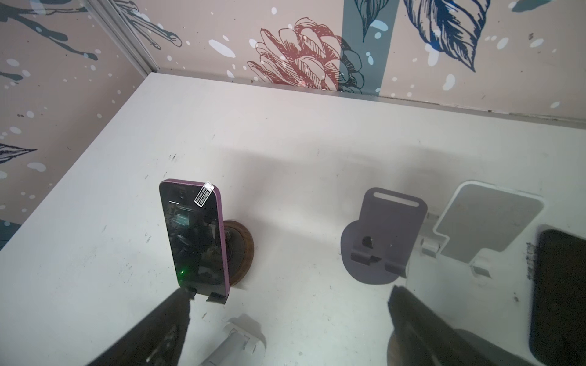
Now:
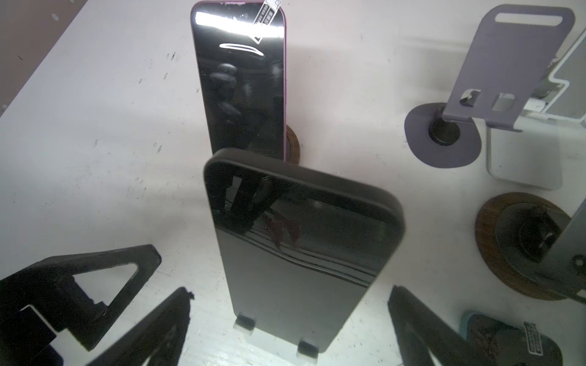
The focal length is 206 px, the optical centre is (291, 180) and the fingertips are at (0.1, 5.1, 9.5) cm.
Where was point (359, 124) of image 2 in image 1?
[304, 233]
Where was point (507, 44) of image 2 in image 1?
[385, 213]
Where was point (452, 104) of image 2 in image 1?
[357, 243]
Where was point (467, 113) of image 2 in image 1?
[369, 253]
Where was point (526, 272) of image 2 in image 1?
out of view
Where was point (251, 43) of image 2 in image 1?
[196, 206]
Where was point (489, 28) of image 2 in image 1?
[370, 199]
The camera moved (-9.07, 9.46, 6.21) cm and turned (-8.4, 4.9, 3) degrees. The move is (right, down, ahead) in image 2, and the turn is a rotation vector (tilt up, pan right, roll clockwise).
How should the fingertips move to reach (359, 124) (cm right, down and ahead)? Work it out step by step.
In image 1: (304, 233)
Lens distortion: small, but non-square pixels can throw off triangulation
Depth by eye ~ 26.1 cm
Right of the camera ~ 8.7 cm
Down from the camera ~ -6.6 cm
From the fingertips = (right, down, depth) - fingertips = (8.7, -6.6, 26.1) - (0.1, 5.1, 9.5) = (8.6, -11.7, 16.6) cm
Between the fingers? no
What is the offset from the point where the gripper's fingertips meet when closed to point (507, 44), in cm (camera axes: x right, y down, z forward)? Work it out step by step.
In image 1: (385, 213)
Lens distortion: small
Corrected for the turn = (385, 213) rotated by (8.4, -4.9, -3) degrees = (364, 178)
Shift in x = 364 - 507 = -143 px
Pixels from centre = 364 - 291 = 73 px
Depth = (focal length * move right - pixels from centre * move ahead) / shift = (206 * (-9.07) - 73 * 6.21) / (-143) = (-1868.42 - 453.33) / (-143) = -2321.75 / (-143) = 16.2 cm
Right of the camera ~ 17.1 cm
Down from the camera ~ -10.0 cm
From the fingertips = (right, down, depth) - fingertips = (17.1, -10.0, 16.2) - (0.1, 5.1, 9.5) = (17.0, -15.1, 6.7) cm
Between the fingers? no
